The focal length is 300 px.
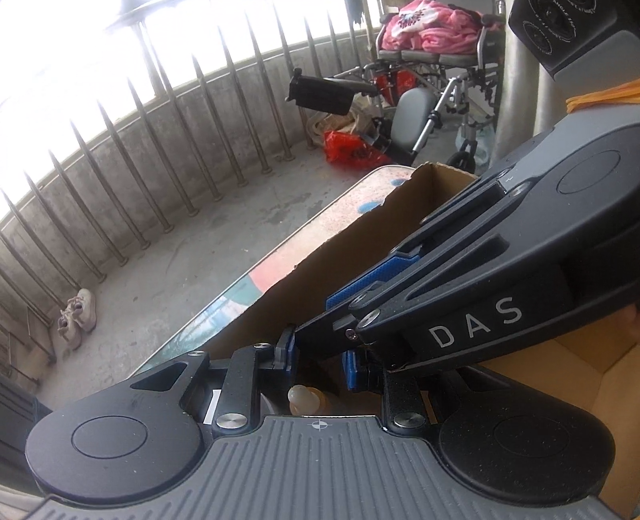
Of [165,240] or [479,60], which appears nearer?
[479,60]

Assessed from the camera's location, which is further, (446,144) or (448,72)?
(446,144)

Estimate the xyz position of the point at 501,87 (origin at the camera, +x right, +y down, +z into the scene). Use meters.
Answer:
(0.604, -0.595, 0.752)

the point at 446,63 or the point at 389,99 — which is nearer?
the point at 446,63

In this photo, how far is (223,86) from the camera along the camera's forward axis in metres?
1.094

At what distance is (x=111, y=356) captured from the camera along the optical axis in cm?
84.8

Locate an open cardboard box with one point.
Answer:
(360, 240)

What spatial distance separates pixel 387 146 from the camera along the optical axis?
81.6 centimetres

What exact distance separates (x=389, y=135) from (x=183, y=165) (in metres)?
0.896

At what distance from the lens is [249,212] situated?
123.3cm

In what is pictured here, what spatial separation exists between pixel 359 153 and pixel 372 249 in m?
1.099

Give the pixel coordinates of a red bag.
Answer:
[348,146]

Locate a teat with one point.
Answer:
(301,398)

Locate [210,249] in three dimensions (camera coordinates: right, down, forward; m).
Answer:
(-0.439, -0.058, 1.130)

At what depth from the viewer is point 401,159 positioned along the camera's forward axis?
2.622 ft

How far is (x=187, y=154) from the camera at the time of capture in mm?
1191

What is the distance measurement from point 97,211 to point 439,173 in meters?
1.369

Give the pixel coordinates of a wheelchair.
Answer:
(432,80)

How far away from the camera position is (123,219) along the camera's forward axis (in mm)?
1138

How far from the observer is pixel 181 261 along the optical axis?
43.88 inches

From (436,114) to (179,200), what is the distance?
3.742ft
